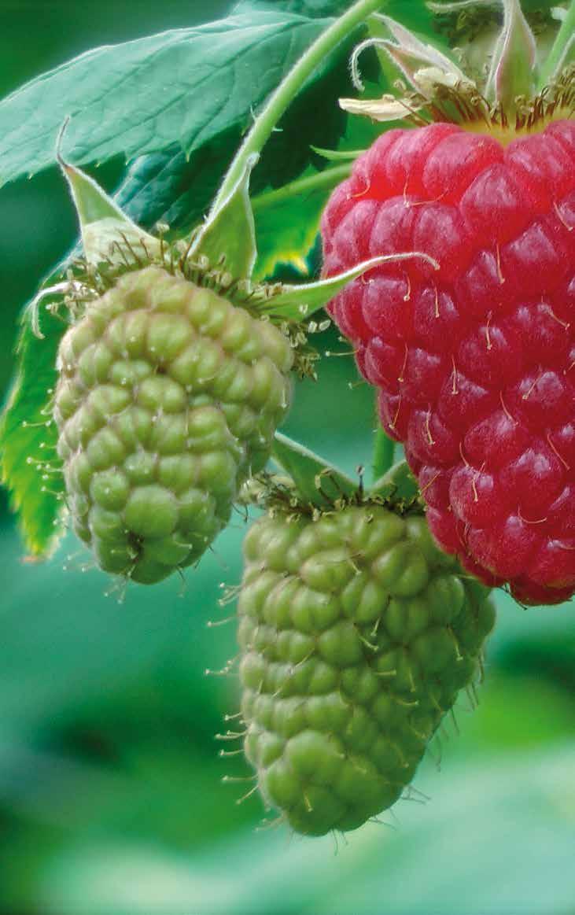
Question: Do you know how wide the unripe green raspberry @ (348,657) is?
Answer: ~1.3 centimetres

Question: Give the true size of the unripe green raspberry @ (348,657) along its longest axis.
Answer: ~1.9 centimetres

